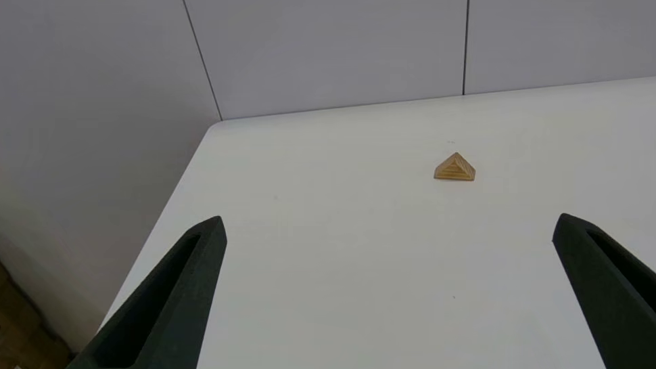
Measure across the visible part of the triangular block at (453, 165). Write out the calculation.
True span ≈ 3.9 cm
Opposite edges: (439, 165), (472, 167)
Apparent span = √((472 - 439)² + (167 - 165)²) = 33 px
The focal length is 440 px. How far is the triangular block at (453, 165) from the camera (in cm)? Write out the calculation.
Depth = focal length · true span / apparent span = 440 · 3.9 / 33 = 52.0 cm
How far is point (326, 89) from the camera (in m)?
0.699
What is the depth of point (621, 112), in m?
0.614
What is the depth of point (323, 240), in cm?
46.0
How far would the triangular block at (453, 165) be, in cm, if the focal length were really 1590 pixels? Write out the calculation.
Depth = focal length · true span / apparent span = 1590 · 3.9 / 33 = 187.9 cm
